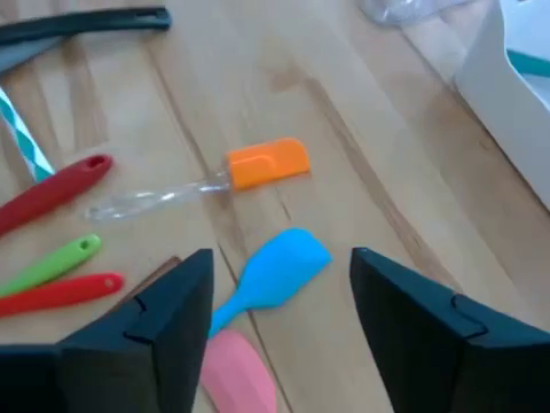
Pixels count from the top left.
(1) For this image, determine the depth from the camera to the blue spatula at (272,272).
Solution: It's about 26.2 cm away.
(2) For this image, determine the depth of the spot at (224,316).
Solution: It's about 25.2 cm away.
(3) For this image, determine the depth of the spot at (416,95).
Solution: It's about 31.5 cm away.
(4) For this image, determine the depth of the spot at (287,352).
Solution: It's about 24.8 cm away.
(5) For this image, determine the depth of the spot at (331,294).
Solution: It's about 26.1 cm away.
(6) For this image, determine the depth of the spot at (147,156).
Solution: It's about 29.3 cm away.
